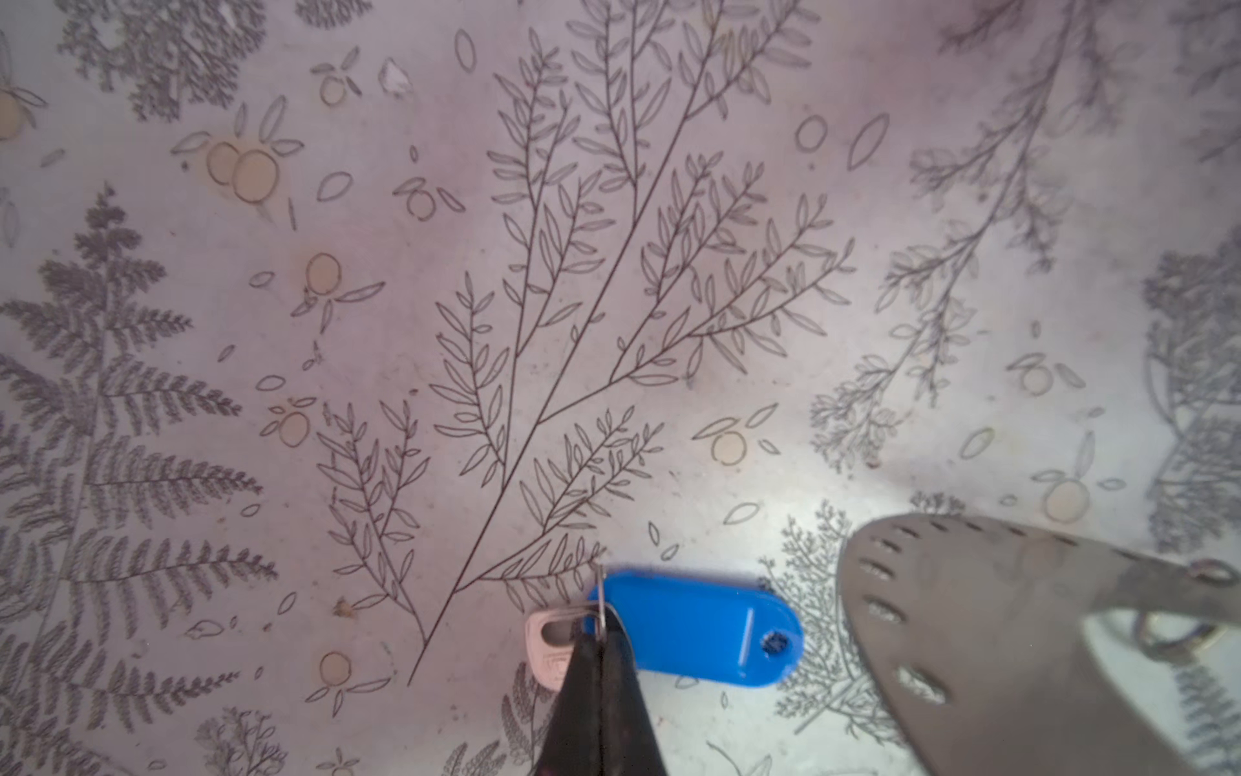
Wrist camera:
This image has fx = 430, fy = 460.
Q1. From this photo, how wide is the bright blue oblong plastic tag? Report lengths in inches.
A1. 0.8 inches

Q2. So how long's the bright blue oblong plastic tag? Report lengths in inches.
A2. 1.6 inches

